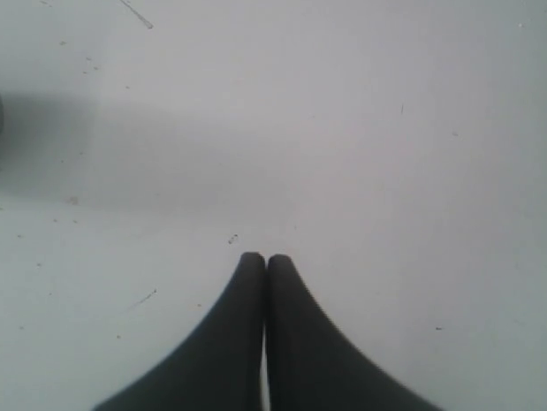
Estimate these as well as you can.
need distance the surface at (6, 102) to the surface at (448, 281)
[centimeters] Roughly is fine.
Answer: 34
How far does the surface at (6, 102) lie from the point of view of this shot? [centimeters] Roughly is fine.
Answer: 31
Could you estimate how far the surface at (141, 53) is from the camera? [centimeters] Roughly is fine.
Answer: 34
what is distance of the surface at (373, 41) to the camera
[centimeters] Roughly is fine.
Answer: 37
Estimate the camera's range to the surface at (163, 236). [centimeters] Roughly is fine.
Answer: 30
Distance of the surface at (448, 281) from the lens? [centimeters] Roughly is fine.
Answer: 31
